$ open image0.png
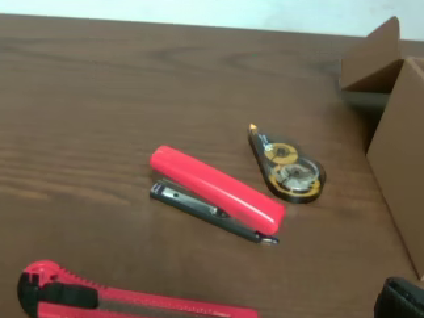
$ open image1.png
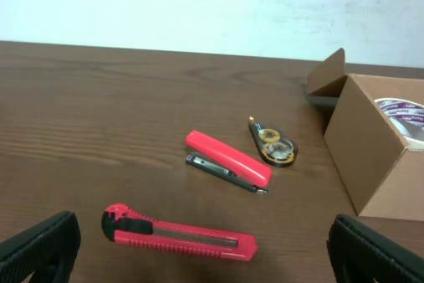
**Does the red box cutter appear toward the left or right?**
Left

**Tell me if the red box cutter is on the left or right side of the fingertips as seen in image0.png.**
Left

